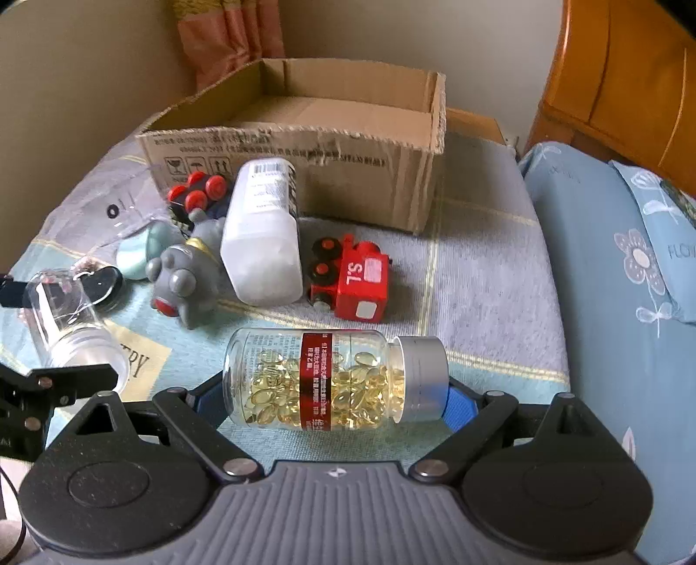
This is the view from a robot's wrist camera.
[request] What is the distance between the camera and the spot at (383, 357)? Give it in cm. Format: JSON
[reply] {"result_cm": 12.0}
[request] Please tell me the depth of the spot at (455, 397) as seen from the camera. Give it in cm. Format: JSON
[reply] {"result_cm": 10.9}
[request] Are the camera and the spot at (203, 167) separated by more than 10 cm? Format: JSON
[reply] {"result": true}
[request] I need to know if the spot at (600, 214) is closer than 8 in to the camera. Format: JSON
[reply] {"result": false}
